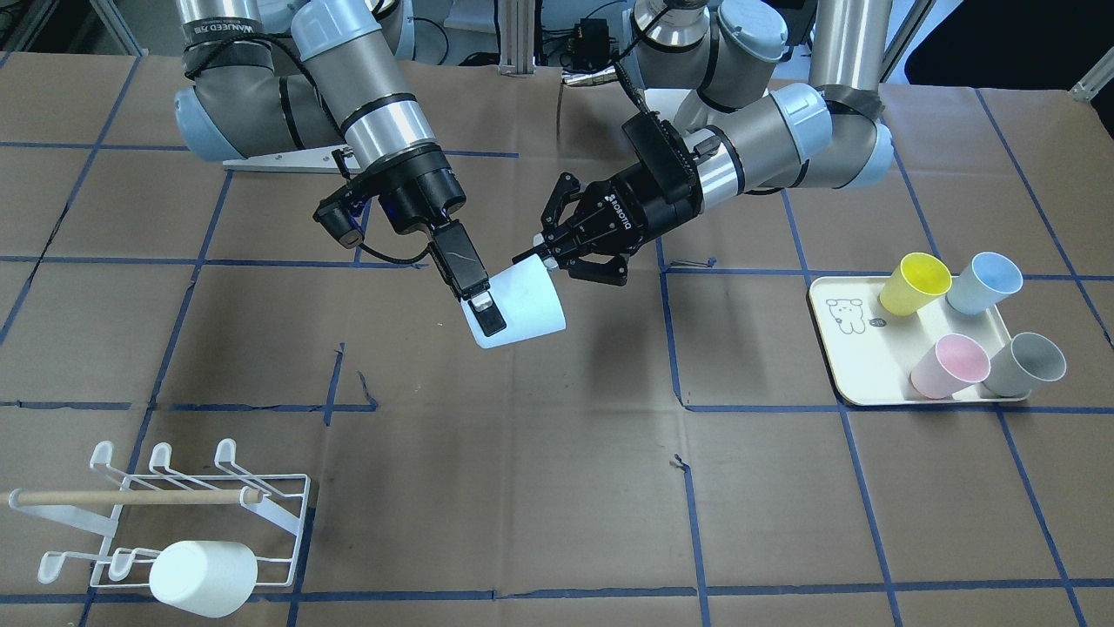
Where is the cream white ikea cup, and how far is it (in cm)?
(207, 577), 58.9 cm
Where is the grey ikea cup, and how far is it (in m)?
(1029, 360), 0.880 m
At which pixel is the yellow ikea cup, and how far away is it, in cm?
(918, 279), 94.4 cm
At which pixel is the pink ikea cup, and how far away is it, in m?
(956, 362), 0.877 m
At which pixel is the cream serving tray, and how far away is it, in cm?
(874, 352), 92.3 cm
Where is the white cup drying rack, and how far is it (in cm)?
(157, 507), 76.7 cm
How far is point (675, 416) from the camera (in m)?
0.860
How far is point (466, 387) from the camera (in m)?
0.868
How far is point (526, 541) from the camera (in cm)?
76.6
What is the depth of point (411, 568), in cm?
74.2
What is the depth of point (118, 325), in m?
0.893
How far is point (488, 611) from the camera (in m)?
0.719
